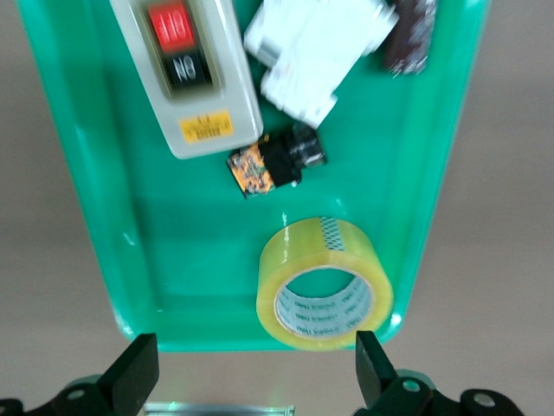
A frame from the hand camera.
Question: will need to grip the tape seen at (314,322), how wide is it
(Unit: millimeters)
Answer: Close to 107 millimeters.

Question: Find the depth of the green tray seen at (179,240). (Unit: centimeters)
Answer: Estimated at 29.5 centimeters.

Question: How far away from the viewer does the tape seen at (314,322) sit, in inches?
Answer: Estimated at 12.3 inches.

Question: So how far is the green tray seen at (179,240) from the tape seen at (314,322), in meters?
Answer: The distance is about 0.144 meters.

